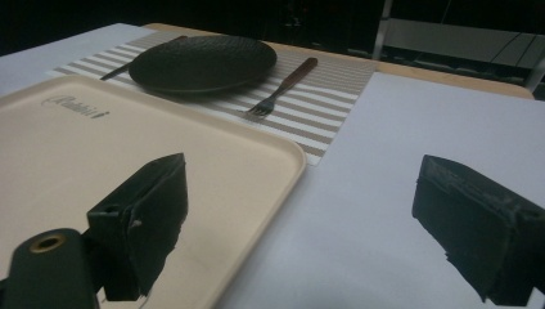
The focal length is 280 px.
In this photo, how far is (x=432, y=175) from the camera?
8.4 cm

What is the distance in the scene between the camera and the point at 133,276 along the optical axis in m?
0.064

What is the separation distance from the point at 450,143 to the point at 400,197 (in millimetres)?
105

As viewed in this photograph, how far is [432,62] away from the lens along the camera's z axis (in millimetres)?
1882

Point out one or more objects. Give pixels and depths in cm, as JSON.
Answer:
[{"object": "plate", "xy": [202, 61], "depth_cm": 43.7}]

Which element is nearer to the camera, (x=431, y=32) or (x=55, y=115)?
(x=55, y=115)

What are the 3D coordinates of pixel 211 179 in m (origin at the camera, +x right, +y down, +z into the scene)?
(-0.053, 0.022, 0.244)

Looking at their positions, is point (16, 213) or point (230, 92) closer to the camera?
point (16, 213)

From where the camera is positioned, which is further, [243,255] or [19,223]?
[19,223]

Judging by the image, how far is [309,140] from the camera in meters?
0.289

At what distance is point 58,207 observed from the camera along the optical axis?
0.221 m

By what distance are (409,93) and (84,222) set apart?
0.383 m

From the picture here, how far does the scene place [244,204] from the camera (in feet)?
0.730

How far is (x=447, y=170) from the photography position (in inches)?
3.07

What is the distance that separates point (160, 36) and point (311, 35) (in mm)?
1738

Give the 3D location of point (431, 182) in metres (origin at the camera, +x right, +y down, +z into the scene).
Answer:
(0.048, 0.008, 0.084)

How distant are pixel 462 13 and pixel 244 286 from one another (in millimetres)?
1953

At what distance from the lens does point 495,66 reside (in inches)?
67.90
